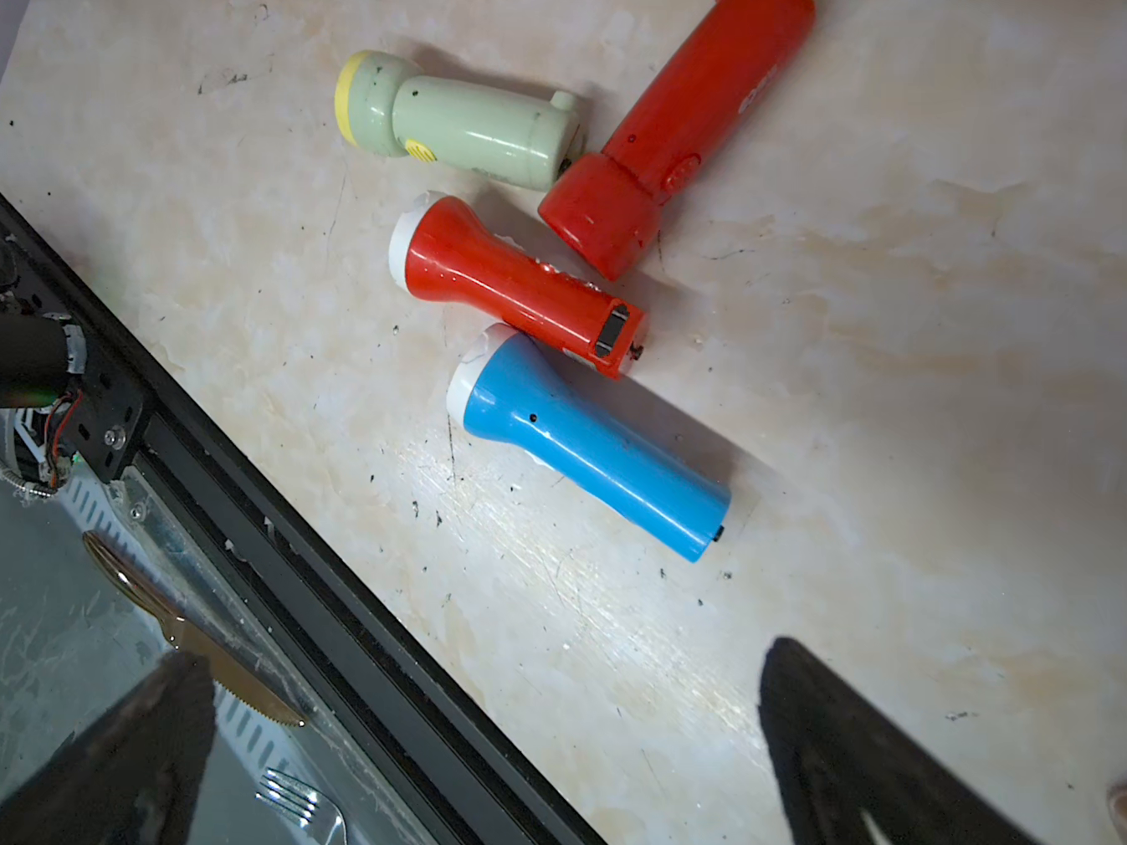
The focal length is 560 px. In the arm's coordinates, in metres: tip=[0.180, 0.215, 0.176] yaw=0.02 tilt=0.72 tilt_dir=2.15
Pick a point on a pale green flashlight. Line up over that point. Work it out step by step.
Pale green flashlight: at (481, 129)
Spot straight below the gripper: (652, 533)
Error right in the picture ≈ -0.062 m
Error up in the picture ≈ 0.167 m
Picture right, in the arm's axes = (cos(yaw), sin(yaw)) = (cos(0.02), sin(0.02)) = (1.000, 0.020)
Picture up, in the arm's axes = (-sin(yaw), cos(yaw)) = (-0.020, 1.000)
Move = error right · picture right + error up · picture up = -0.062 · (1.000, 0.020) + 0.167 · (-0.020, 1.000) = (-0.065, 0.166) m
Target = tip + move = (0.180, 0.215) + (-0.065, 0.166) = (0.115, 0.381) m
Length of the move = √((-0.065)² + 0.166²) = 0.178 m
Lined up before moving (within 0.02 m)? 0.178 ≥ 0.02, so no
